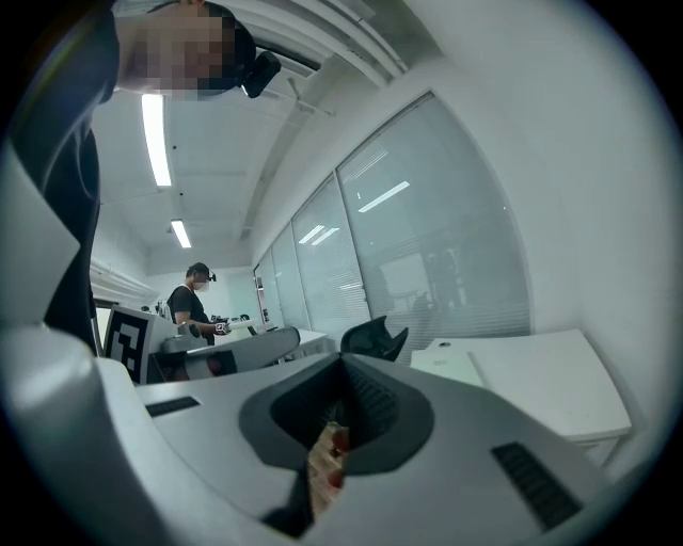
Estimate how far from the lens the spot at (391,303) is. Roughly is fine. The camera sees the spot at (391,303) at a depth of 1.17 meters.
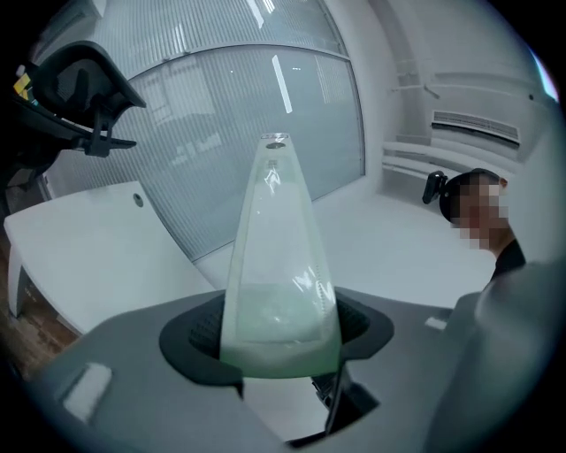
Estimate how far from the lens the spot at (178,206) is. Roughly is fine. The camera sees the spot at (178,206) at a depth of 0.60 meters.
